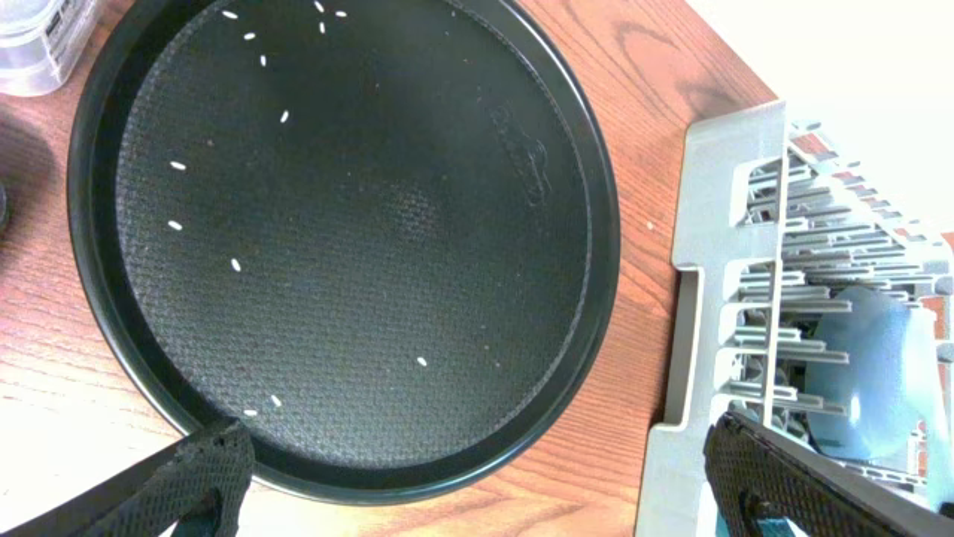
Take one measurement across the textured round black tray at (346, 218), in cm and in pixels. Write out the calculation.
Real size ≈ 36.5 cm
Opposite edges: (75, 251), (617, 251)
Apparent size = 617 - 75 = 542 px
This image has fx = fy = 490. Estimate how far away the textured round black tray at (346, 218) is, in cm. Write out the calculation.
Distance = focal length × real size / apparent size = 490 × 36.5 / 542 = 33.0 cm
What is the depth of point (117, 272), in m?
0.232
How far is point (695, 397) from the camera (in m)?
0.422
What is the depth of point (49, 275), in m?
0.224
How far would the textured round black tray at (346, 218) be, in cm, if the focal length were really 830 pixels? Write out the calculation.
Distance = focal length × real size / apparent size = 830 × 36.5 / 542 = 55.9 cm
